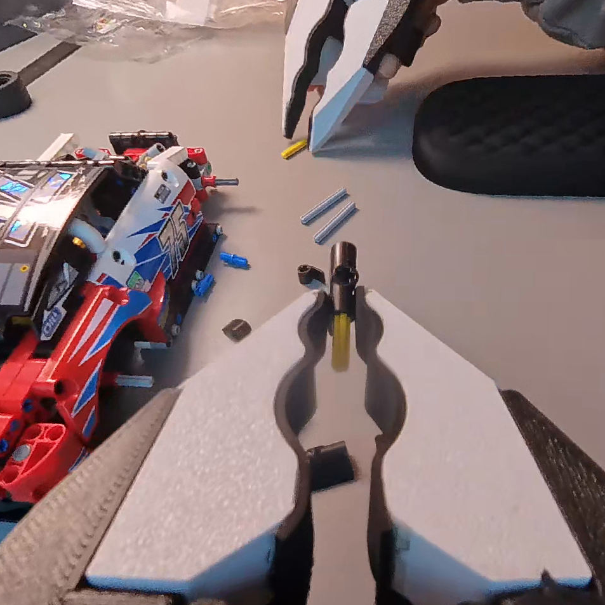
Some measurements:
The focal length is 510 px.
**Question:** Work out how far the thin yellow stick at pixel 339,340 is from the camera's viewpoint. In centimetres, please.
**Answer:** About 14.1 centimetres.

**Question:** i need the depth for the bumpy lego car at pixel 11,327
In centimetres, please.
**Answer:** Around 20.3 centimetres.

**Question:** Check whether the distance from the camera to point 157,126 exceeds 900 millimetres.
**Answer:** nope

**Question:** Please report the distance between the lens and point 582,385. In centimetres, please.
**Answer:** Maybe 20.8 centimetres.

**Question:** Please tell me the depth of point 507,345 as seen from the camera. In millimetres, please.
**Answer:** Its depth is about 229 millimetres.

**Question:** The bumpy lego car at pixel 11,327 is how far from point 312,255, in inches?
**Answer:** Best guess: 6.0 inches.

